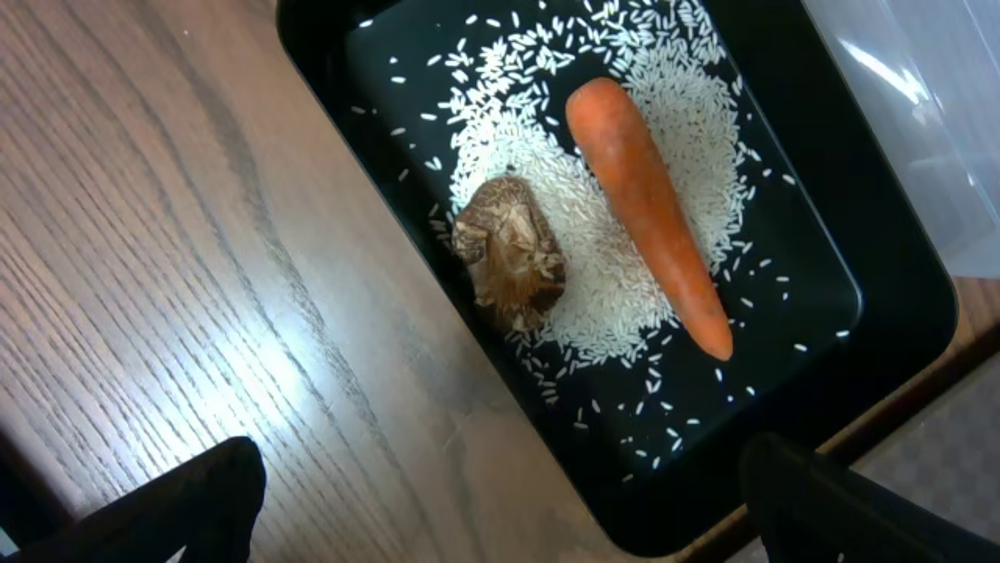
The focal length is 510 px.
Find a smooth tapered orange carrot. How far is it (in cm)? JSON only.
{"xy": [610, 130], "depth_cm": 20.9}
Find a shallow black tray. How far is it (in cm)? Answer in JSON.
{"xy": [838, 233], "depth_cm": 25.1}
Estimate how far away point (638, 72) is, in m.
0.237
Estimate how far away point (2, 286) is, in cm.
20.9
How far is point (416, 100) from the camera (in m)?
0.224
